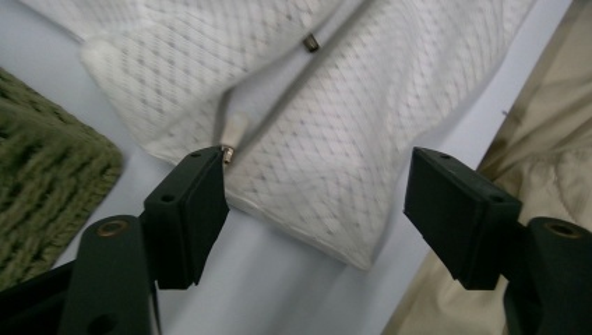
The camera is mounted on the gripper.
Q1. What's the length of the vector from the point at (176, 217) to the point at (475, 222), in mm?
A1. 70 millimetres

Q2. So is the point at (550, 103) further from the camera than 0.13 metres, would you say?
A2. Yes

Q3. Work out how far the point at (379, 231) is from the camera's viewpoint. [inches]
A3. 5.4 inches

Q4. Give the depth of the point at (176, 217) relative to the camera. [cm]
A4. 6.9 centimetres

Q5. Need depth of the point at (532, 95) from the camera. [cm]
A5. 22.6 centimetres

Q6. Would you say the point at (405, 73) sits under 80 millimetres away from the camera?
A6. No

